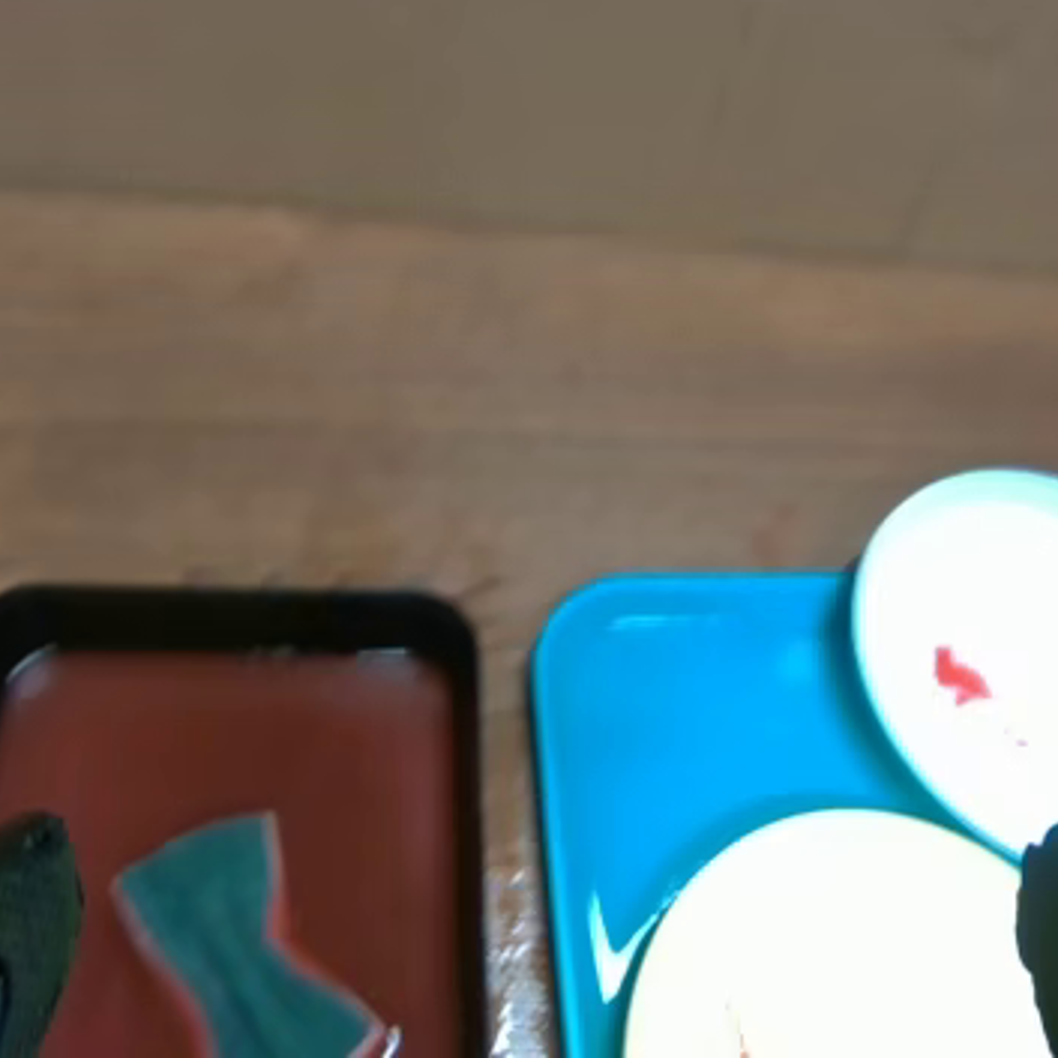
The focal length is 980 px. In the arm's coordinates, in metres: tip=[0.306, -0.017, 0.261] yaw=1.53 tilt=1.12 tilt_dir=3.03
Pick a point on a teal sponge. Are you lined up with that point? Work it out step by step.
Teal sponge: at (238, 939)
Where the gripper would land, going straight down: below the picture
Offset right in the picture ≈ -0.062 m
Offset up in the picture ≈ 0.050 m
Picture right, in the arm's axes = (cos(yaw), sin(yaw)) = (cos(1.53), sin(1.53)) = (0.041, 0.999)
Picture up, in the arm's axes = (-sin(yaw), cos(yaw)) = (-0.999, 0.041)
Move = offset right × picture right + offset up × picture up = -0.062 × (0.041, 0.999) + 0.050 × (-0.999, 0.041) = (-0.052, -0.060) m
Target = tip + move = (0.306, -0.017) + (-0.052, -0.060) = (0.254, -0.077) m
Distance to move = √((-0.052)² + (-0.060)²) = 0.079 m
Lined up (within 0.02 m)? 0.079 ≥ 0.02, so no
